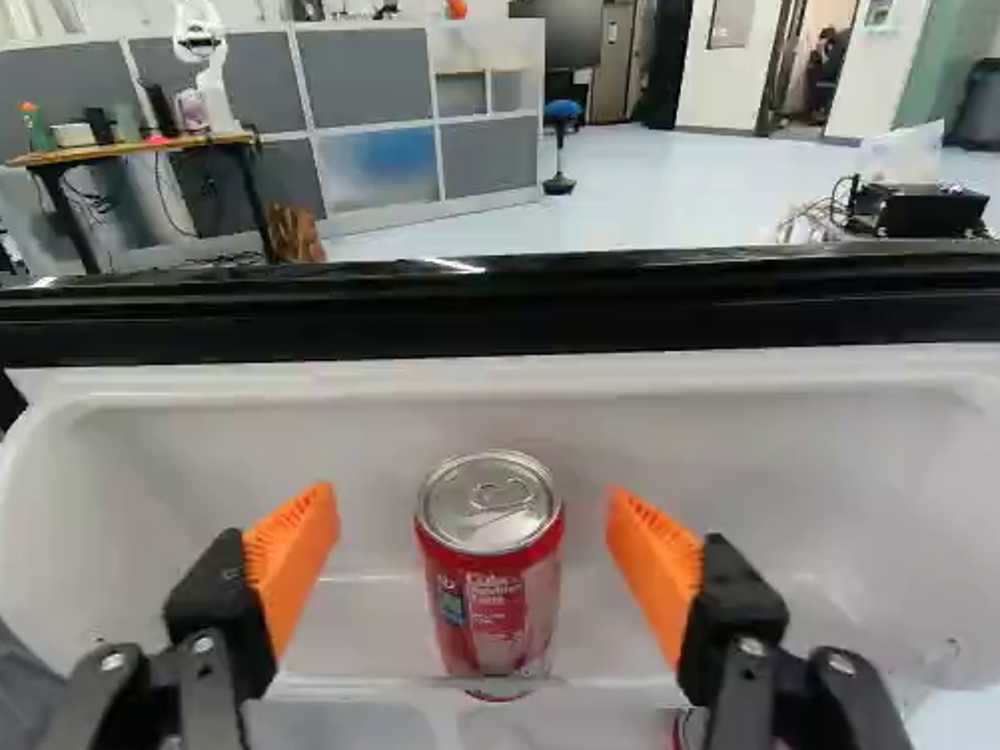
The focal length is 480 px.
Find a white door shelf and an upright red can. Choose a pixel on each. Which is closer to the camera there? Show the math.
White door shelf: at (737, 449), depth ~ 20.0 cm
Upright red can: at (496, 577), depth ~ 16.3 cm
Depths: 16.3 < 20.0
Closer: upright red can
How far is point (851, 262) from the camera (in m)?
0.159
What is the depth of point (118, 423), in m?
0.200
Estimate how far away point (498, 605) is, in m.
0.171
